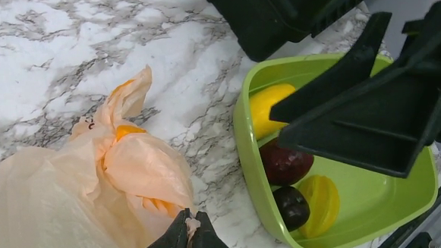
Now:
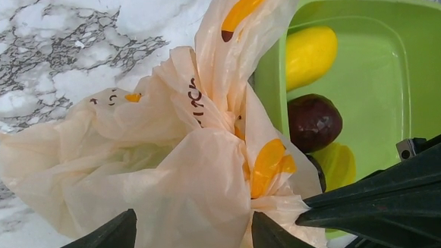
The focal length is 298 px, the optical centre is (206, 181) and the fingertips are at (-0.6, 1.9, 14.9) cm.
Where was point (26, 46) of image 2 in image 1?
[54, 125]
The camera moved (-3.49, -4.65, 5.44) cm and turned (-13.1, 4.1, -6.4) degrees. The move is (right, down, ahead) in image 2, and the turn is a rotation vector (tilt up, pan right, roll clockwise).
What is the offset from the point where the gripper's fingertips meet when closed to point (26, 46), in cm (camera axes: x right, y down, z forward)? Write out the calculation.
In image 1: (54, 125)
Lens distortion: small
Without the rotation = (54, 125) rotated by (13.1, -4.1, 6.4) degrees = (24, 25)
Disparity in y = 25 - 46 = -21 px
Pixels from centre = 25 - 181 = -156 px
Depth = (focal length × move down - pixels from centre × move ahead) / disparity = (298 × (-4.65) - (-156) × 5.44) / (-21) = (-1385.7 - (-848.64)) / (-21) = -537.06 / (-21) = 25.6 cm
Right of the camera ≈ -15.6 cm
Down from the camera ≈ -11.8 cm
Offset = (right, down, depth) - fingertips = (-15.6, -11.8, 25.6) - (-0.6, 1.9, 14.9) = (-15.0, -13.7, 10.7) cm
Between the fingers? no
